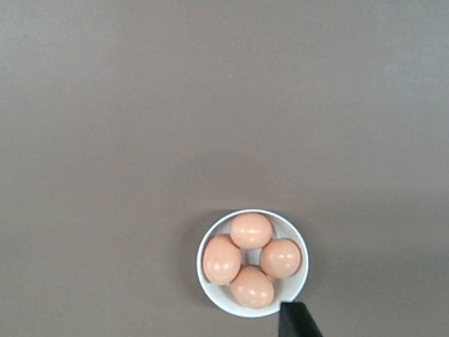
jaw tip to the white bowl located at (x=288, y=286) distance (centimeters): 40.6
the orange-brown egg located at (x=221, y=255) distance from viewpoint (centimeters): 52.2
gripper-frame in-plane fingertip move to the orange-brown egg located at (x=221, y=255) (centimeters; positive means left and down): -6.7, 11.1
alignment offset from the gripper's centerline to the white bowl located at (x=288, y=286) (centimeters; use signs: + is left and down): -14.1, 14.8
